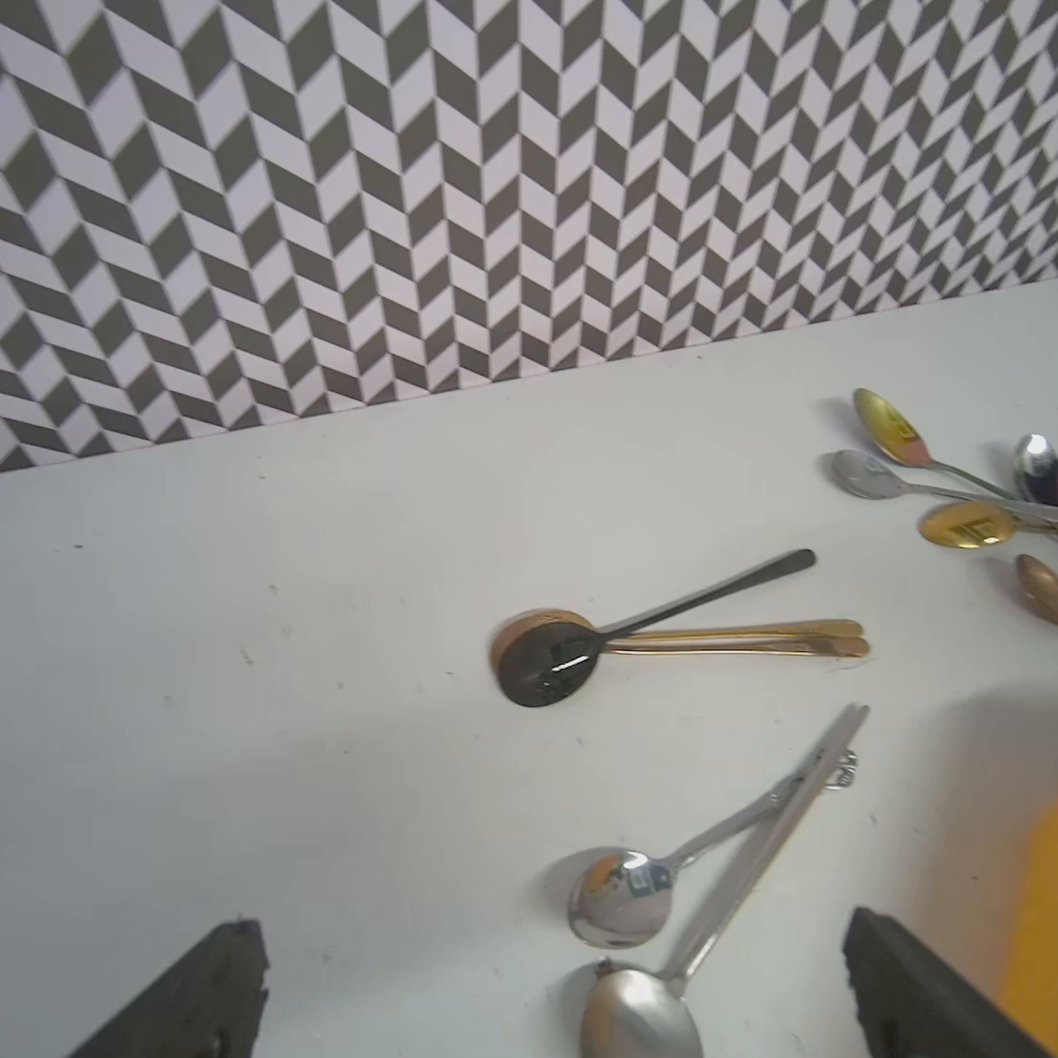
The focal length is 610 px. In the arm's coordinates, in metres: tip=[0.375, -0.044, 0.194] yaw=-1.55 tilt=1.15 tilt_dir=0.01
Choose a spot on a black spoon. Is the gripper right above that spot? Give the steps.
Black spoon: pixel (547, 663)
Where the gripper would land: (512, 1037)
Offset right in the image: about 0.019 m
Offset up in the image: about 0.151 m
Image right, in the arm's axes = (cos(yaw), sin(yaw)) = (cos(-1.55), sin(-1.55)) = (0.021, -1.000)
Image up, in the arm's axes = (-sin(yaw), cos(yaw)) = (1.000, 0.021)
Move = offset right * image right + offset up * image up = 0.019 * (0.021, -1.000) + 0.151 * (1.000, 0.021) = (0.151, -0.016) m
Target = tip + move = (0.375, -0.044) + (0.151, -0.016) = (0.526, -0.060) m
Length of the move = sqrt(0.151^2 + (-0.016)^2) = 0.152 m
Lined up (within 0.02 m)? 0.152 >= 0.02, so no
